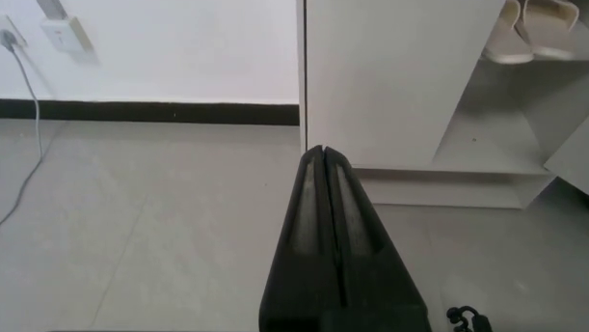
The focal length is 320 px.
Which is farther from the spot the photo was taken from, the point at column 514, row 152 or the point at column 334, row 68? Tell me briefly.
The point at column 514, row 152.
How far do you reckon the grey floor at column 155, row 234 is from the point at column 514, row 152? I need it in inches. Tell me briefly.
They're about 27.8in apart.
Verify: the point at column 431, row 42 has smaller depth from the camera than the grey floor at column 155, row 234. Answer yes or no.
Yes
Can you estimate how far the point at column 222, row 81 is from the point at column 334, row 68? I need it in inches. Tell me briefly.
It comes to 15.5in.
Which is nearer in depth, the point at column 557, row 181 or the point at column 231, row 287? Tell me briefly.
The point at column 231, row 287, I think.
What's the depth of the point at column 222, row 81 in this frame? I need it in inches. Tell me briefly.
I'd estimate 29.1in.
